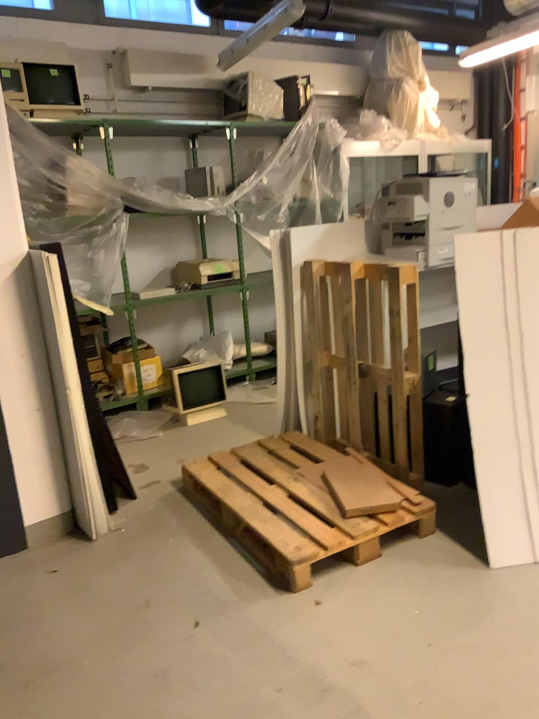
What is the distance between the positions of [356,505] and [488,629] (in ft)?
2.52

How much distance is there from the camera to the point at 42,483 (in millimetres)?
2932

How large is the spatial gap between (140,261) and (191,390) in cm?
107

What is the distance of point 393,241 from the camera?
3.59 m

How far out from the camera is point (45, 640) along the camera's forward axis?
225 centimetres

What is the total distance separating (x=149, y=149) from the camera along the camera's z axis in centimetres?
466

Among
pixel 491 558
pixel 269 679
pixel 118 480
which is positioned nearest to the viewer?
pixel 269 679

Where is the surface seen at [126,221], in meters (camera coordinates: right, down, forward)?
(-1.06, -0.97, 4.45)

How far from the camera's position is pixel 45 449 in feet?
9.59

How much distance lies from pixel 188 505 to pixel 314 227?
1810 millimetres

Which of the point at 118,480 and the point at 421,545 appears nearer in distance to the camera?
the point at 421,545

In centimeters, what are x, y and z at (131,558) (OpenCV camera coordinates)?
(-63, 95, 274)

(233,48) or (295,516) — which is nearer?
(295,516)

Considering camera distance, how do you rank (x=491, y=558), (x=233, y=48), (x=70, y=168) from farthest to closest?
1. (x=233, y=48)
2. (x=70, y=168)
3. (x=491, y=558)

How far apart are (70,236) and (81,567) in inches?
95.6

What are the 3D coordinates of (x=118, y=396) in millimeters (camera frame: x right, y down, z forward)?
(-1175, 347, 4660)

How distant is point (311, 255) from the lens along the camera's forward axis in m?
3.63

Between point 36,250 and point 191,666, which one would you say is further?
point 36,250

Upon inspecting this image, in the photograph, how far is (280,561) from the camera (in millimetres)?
2463

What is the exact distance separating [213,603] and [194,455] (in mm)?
1513

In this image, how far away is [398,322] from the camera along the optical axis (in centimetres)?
305

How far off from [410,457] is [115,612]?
1619 millimetres

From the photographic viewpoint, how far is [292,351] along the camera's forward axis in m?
3.72
